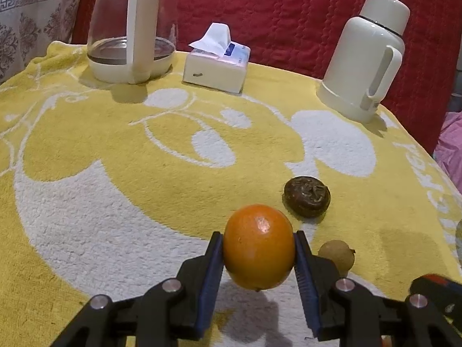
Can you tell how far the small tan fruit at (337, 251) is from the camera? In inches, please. 6.6
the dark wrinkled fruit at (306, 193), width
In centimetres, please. 4.2
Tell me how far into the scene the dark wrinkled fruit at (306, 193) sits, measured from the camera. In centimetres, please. 21.0
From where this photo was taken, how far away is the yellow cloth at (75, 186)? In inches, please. 6.5
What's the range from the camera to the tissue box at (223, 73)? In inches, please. 13.5
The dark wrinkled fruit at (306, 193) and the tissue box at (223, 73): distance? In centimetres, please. 23.2
